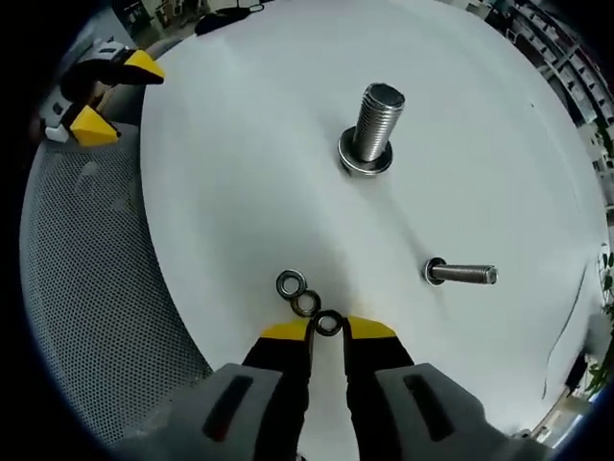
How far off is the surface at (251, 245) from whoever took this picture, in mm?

131 millimeters

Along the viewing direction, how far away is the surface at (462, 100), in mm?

149 millimeters

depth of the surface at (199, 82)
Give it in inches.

6.4 inches

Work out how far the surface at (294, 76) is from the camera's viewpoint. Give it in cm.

15.4 centimeters

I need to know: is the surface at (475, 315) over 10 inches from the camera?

no

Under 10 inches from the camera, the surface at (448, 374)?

yes

